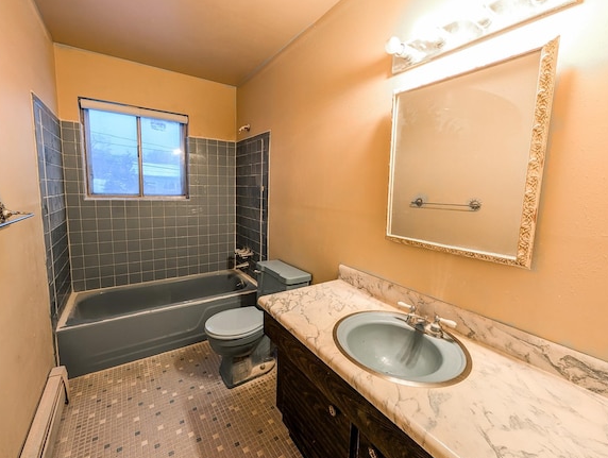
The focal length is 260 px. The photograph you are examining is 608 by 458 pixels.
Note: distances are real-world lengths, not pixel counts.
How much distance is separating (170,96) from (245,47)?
3.42ft

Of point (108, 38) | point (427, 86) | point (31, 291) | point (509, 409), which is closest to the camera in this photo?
point (509, 409)

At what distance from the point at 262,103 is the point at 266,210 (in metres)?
1.01

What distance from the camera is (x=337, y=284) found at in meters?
1.58

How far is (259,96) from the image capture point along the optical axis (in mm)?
2471

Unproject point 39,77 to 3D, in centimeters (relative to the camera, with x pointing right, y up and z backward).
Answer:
(-175, 101, -168)

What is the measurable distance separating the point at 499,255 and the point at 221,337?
5.16 feet

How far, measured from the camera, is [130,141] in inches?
102

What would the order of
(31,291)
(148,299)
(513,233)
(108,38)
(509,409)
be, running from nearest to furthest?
(509,409) < (513,233) < (31,291) < (108,38) < (148,299)

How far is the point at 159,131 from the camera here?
8.85ft

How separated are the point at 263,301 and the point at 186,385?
1.06 meters

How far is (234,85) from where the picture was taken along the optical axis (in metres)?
2.90

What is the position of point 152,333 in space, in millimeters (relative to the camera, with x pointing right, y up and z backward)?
(-1211, -827, -2112)

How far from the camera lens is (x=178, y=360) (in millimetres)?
2087

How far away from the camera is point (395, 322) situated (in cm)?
118

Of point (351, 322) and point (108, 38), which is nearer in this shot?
point (351, 322)

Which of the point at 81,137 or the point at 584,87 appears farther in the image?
the point at 81,137

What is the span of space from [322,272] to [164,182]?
204 cm

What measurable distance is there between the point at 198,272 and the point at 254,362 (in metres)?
1.45

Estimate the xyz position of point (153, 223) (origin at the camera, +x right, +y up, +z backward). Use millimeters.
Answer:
(-1574, 59, -2723)

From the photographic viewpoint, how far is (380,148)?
4.56 ft

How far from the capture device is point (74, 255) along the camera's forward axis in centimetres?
241
